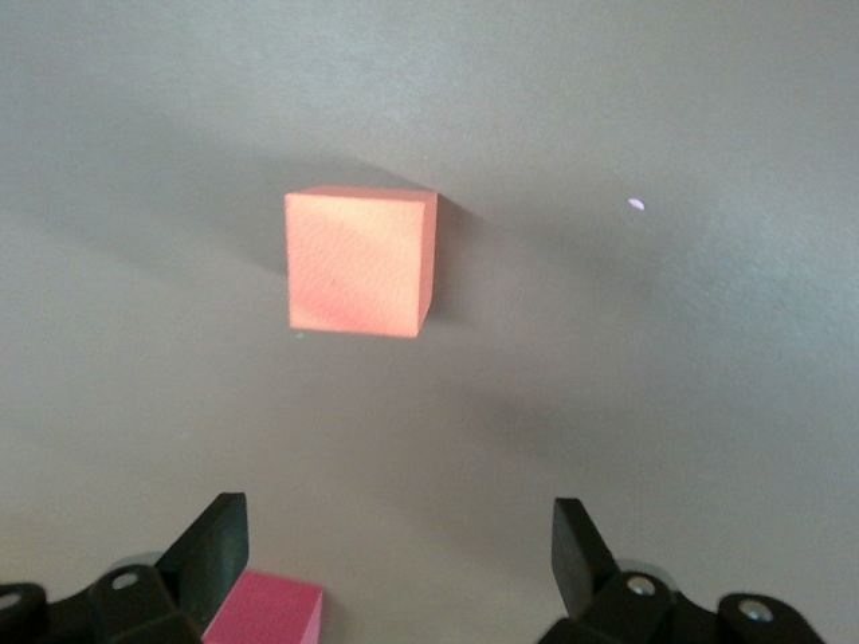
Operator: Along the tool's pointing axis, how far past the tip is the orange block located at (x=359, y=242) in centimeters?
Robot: roughly 6.7 centimeters
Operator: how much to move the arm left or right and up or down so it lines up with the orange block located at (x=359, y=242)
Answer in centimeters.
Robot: left 2.2 centimeters, up 9.3 centimeters
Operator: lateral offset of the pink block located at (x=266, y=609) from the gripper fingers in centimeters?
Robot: left 10.2 centimeters
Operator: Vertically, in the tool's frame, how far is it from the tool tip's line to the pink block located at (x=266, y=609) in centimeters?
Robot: down 14.3 centimeters
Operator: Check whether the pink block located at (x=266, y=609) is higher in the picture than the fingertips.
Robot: no
